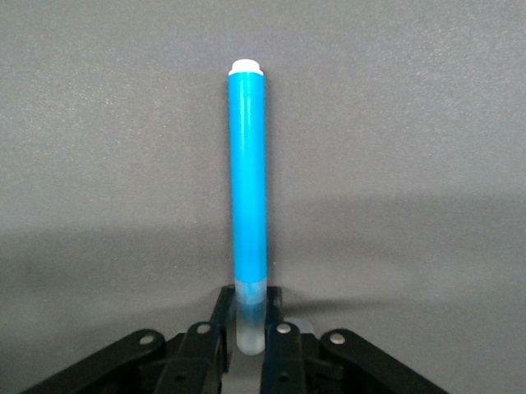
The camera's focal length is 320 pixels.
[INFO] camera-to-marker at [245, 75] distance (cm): 12
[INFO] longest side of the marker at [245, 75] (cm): 13
